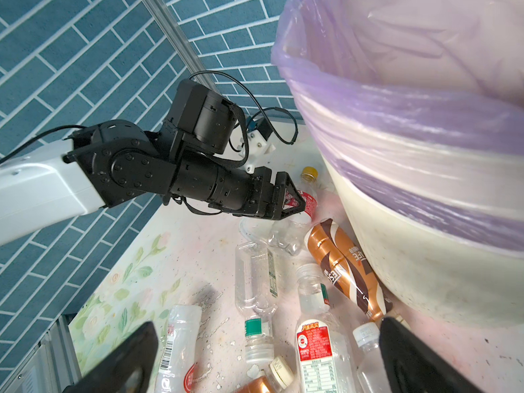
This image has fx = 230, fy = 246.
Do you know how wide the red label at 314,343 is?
roughly 0.039 m
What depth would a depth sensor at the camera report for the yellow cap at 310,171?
roughly 0.460 m
